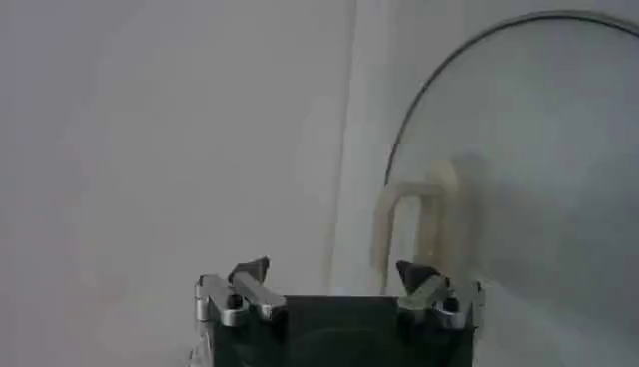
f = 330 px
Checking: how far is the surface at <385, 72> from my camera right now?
I'd say 38.5 centimeters.

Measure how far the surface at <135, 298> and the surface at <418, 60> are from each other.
Somewhere around 54.7 centimeters.

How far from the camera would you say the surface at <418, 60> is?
Maybe 31.1 centimeters.

